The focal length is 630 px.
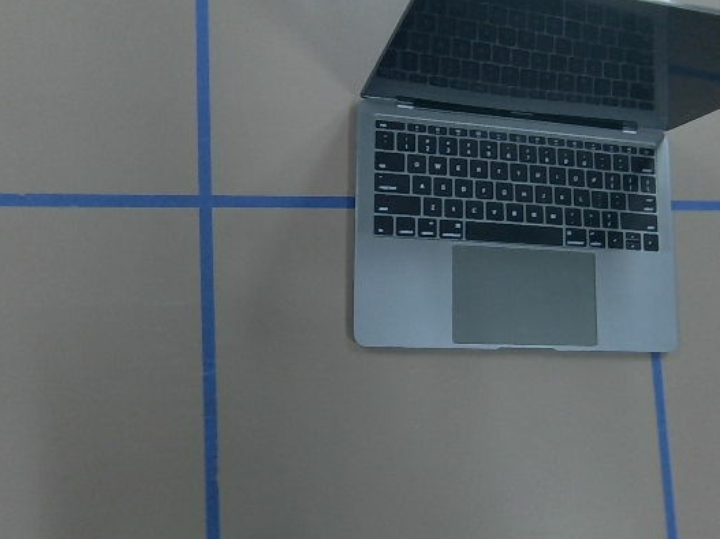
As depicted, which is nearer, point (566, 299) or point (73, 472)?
point (73, 472)

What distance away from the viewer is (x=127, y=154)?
1.674ft

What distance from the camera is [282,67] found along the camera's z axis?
1.785ft

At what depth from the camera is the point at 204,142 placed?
0.52 m

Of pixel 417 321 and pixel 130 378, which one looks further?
pixel 417 321

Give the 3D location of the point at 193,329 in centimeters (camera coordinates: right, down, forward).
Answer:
(-13.0, 4.7, 50.2)

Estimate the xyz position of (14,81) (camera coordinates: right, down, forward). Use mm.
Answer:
(-266, -145, 501)

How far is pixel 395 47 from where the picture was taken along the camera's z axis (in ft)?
1.47

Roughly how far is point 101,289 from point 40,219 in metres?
0.07

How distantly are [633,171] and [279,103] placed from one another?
0.33 m

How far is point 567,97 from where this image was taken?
527mm

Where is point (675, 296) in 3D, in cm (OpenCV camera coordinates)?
(29.7, 2.6, 58.5)

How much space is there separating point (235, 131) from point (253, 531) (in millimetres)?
319

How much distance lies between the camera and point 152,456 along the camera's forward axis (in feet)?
1.59

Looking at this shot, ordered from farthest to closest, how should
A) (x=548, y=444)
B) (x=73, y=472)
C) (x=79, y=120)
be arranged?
(x=548, y=444)
(x=79, y=120)
(x=73, y=472)

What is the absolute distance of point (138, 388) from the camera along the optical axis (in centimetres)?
48.9

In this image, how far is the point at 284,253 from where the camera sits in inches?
20.63

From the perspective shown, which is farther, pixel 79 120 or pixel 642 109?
pixel 642 109

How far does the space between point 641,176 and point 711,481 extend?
0.956 ft

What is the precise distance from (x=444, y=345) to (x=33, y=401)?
1.047ft

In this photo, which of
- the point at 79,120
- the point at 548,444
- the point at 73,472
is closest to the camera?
the point at 73,472

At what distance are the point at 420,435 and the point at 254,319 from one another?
0.17 metres

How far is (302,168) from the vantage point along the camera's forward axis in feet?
1.76
